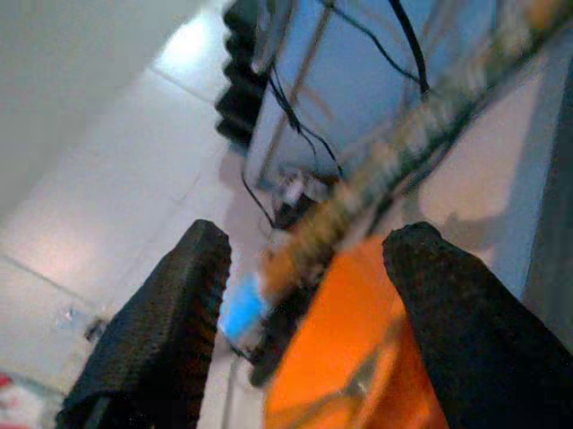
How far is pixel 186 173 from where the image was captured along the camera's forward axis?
858mm

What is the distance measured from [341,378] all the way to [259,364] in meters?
0.342

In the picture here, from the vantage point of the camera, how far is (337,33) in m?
0.403

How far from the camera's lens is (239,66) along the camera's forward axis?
63.7cm

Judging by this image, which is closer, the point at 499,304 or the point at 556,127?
the point at 499,304

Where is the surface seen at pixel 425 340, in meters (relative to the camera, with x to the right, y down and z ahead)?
(0.031, 0.029, 0.077)

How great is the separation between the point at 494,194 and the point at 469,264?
23.4cm

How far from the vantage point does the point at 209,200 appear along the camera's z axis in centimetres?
84.3

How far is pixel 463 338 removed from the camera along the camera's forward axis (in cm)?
6.6

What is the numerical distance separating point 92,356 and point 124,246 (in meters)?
0.807

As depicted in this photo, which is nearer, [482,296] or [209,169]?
[482,296]

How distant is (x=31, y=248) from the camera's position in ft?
2.604

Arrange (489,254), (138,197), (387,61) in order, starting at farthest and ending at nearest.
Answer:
1. (138,197)
2. (387,61)
3. (489,254)

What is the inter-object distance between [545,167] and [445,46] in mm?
196

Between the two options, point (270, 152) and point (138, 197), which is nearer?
point (270, 152)

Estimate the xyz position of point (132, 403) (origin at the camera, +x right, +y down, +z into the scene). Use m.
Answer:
(-0.023, 0.030, 0.055)

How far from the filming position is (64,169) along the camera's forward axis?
0.841 m

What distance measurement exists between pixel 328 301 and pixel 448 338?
0.255 meters

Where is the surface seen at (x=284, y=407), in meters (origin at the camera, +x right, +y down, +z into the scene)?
(0.001, 0.170, 0.301)

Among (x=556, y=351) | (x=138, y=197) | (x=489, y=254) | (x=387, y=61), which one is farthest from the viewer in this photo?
(x=138, y=197)

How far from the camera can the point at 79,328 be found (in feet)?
2.489

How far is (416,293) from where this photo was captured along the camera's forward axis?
84mm
